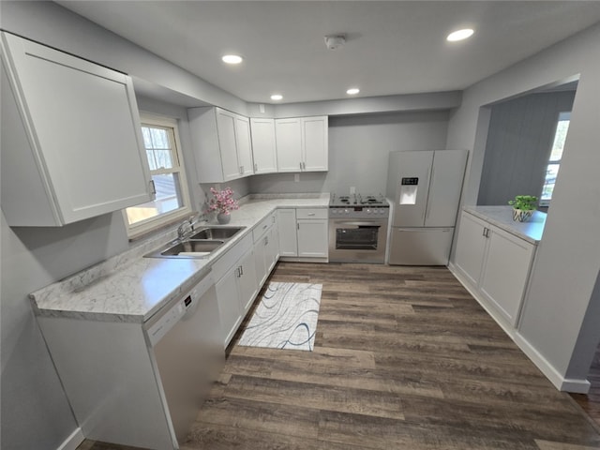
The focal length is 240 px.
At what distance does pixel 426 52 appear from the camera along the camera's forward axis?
189 cm

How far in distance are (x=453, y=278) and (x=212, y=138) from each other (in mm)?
3466

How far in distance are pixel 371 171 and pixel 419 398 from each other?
314 cm

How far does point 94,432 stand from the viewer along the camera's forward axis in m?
1.47

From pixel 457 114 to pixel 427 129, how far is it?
0.45m

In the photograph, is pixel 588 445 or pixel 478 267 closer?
pixel 588 445

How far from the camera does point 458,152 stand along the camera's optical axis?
3006mm

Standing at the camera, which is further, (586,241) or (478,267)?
(478,267)

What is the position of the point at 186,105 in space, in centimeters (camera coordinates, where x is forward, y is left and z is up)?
(246, 116, 122)

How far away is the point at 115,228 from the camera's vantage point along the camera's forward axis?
5.55 feet

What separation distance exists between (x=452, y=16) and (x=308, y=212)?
2497 millimetres

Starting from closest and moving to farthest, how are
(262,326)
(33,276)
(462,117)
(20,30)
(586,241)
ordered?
(20,30), (33,276), (586,241), (262,326), (462,117)

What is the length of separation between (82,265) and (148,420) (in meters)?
0.98

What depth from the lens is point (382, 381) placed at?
5.95 feet

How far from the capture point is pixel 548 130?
312cm

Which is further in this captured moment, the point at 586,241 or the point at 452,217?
the point at 452,217

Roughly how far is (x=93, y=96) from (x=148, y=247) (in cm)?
111

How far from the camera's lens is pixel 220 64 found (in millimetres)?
1975

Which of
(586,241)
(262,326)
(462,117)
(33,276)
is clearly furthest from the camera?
(462,117)

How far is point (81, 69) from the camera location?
3.97 ft

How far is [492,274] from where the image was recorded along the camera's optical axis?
96.5 inches

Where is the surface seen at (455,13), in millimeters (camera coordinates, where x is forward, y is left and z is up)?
(1364, -878, 1196)

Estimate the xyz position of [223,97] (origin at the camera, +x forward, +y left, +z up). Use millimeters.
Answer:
(2729, 864, 1448)
